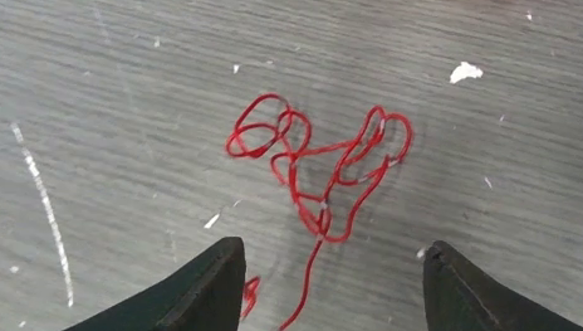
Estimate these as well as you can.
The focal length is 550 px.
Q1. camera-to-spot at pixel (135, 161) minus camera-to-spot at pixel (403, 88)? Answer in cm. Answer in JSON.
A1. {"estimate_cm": 3.3}

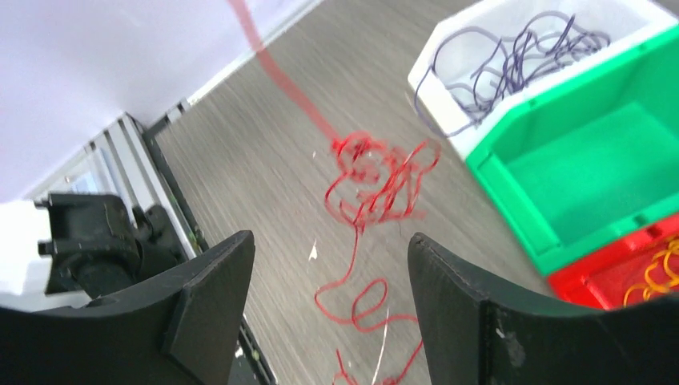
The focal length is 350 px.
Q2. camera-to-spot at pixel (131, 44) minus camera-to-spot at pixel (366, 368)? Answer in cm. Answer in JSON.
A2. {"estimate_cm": 19.7}

